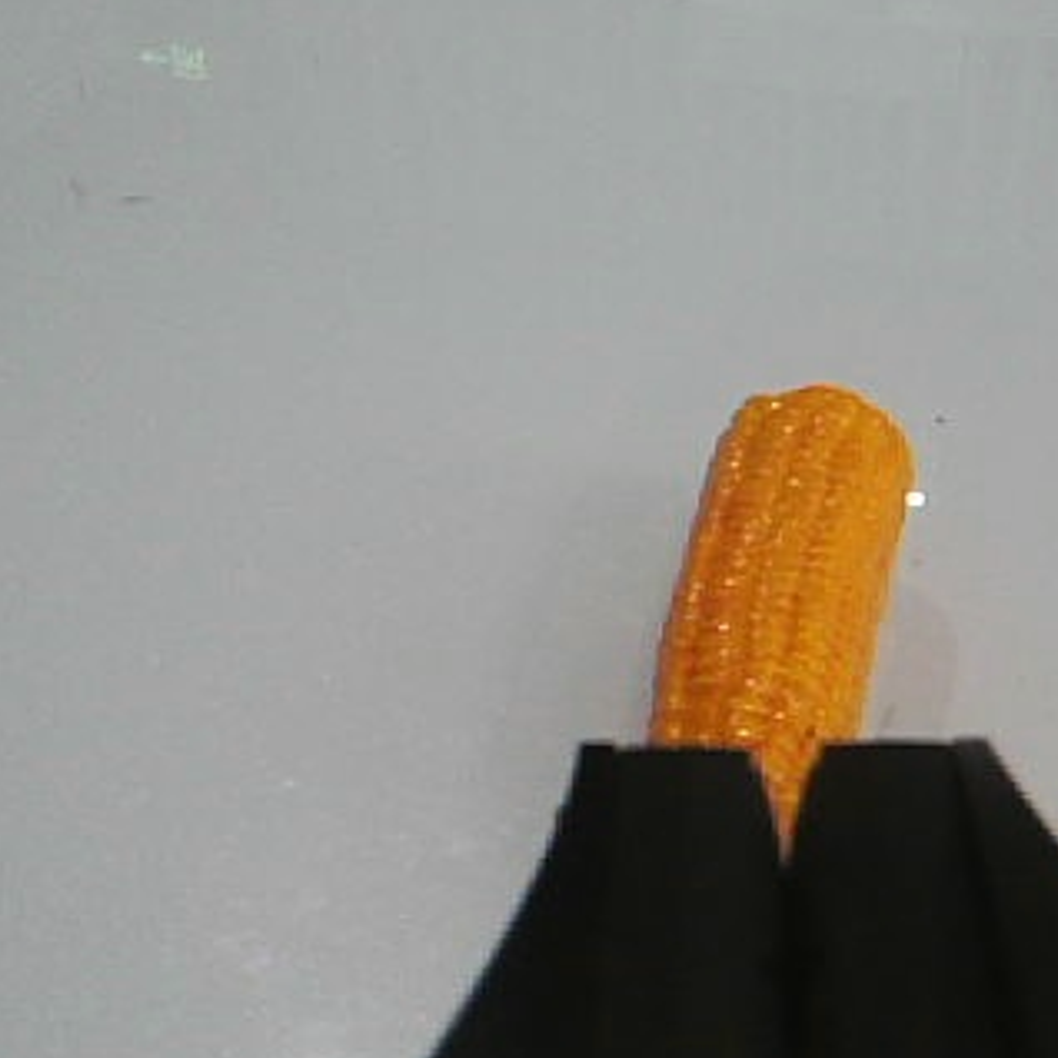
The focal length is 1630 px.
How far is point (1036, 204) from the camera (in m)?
0.57
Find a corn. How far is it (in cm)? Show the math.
Location: (790, 543)
Endpoints: (676, 584), (881, 632)
Apparent span = sqrt((881 - 676)^2 + (632 - 584)^2) = 211 px
True span: about 4.2 cm
Depth = focal length * true span / apparent span = 1630 * 4.2 / 211 = 32.4 cm
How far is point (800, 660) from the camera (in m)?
0.31
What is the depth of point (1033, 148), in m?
0.61
